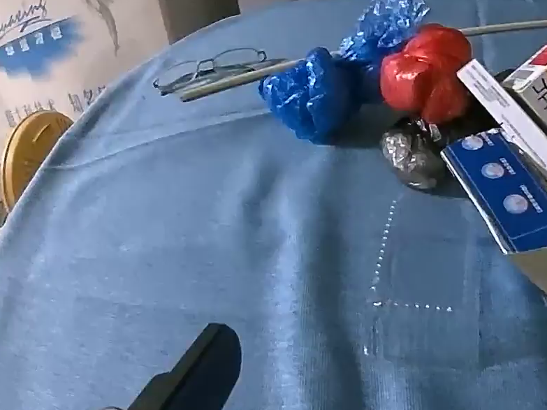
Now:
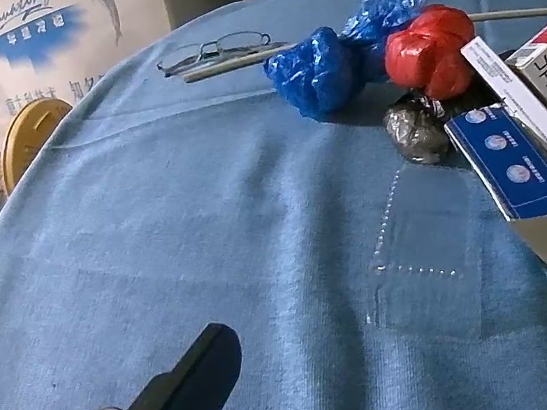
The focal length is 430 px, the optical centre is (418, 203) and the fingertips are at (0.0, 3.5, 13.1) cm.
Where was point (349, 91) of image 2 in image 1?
[345, 112]
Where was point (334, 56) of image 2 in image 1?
[330, 79]
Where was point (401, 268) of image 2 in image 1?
[398, 301]
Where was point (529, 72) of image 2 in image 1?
[526, 95]
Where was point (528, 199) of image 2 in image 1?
[525, 230]
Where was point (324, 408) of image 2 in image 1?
out of view
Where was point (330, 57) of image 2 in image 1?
[324, 80]
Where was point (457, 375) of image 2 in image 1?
[456, 407]
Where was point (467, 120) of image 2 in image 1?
[464, 147]
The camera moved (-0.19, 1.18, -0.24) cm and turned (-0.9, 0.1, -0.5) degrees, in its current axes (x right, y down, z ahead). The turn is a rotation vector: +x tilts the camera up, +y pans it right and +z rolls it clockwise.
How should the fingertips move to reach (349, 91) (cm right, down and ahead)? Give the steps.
Same point in image 1: (345, 112)
Lens distortion: too large to triangulate
Depth ≈ 30.0 cm
Right of the camera ≈ -5.0 cm
Down from the camera ≈ -8.1 cm
From the fingertips = (right, down, depth) − fingertips = (-5.0, -8.1, 30.0) − (0.0, 3.5, 13.1) = (-5.0, -11.6, 16.9) cm
Would closing now pinch that exact spot? no
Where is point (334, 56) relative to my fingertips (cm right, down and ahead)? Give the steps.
Same point in image 1: (330, 79)
Lens distortion: too large to triangulate
Depth ≈ 28.5 cm
Right of the camera ≈ -5.9 cm
Down from the camera ≈ -10.3 cm
From the fingertips = (right, down, depth) − fingertips = (-5.9, -10.3, 28.5) − (0.0, 3.5, 13.1) = (-5.9, -13.8, 15.4) cm
Would closing now pinch that exact spot? no
